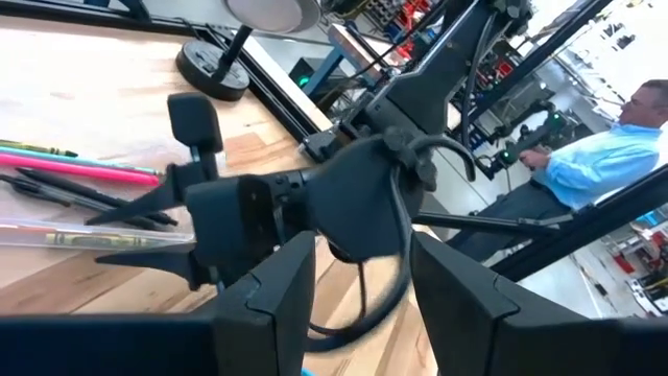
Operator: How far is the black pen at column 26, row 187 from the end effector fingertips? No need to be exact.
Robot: Close to 0.34m.
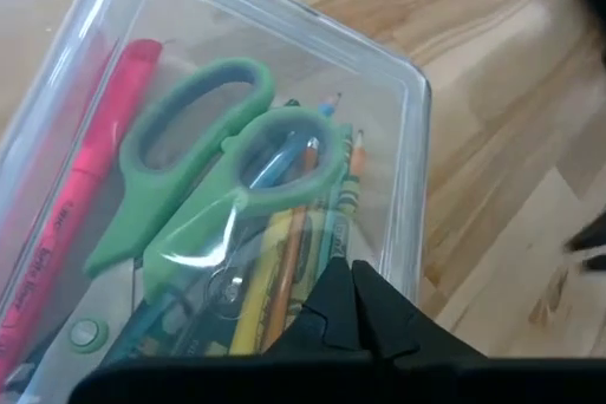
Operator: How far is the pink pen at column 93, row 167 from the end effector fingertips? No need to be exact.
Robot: Close to 0.08m.
